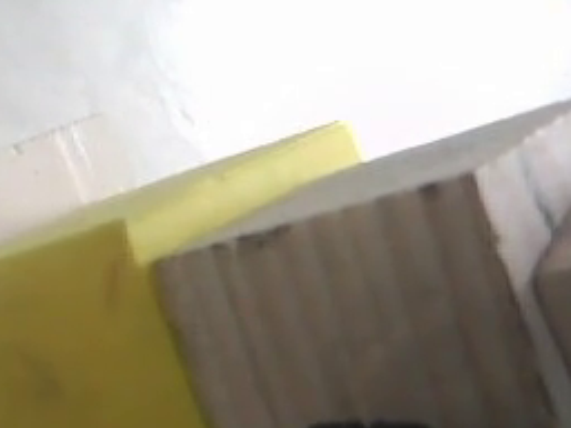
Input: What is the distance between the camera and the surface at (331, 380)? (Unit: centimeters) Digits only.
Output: 13.5
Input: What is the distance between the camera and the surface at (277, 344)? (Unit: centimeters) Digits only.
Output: 13.8
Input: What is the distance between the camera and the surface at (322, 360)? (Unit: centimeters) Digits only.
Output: 13.5
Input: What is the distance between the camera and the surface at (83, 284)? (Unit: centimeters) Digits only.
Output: 14.9
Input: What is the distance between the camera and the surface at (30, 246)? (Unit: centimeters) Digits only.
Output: 15.6
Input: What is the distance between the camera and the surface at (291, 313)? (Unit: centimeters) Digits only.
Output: 13.5
